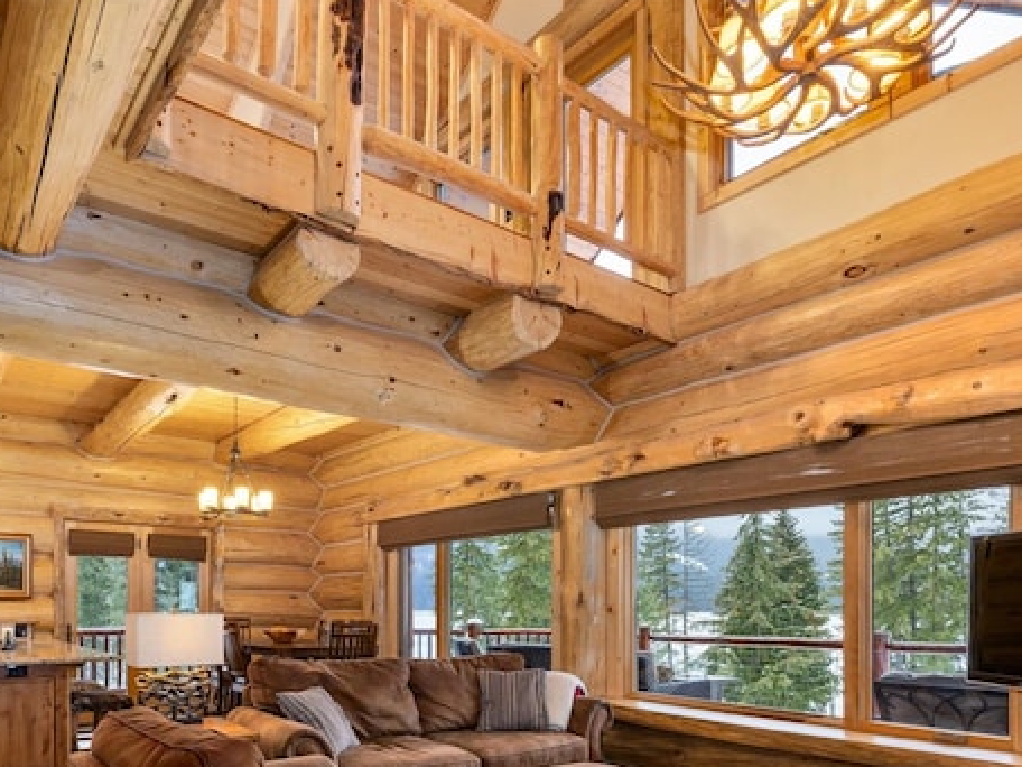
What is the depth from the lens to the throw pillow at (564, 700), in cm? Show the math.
Opposite edges: (562, 670), (562, 731)
Physical size across the line of sight ~ 36.1 cm
Size in pixels = 731 - 670 = 61 px
Focal length ~ 780 px
Distance = focal length * physical size / size in pixels = 780 * 36.1 / 61 = 461.6 cm
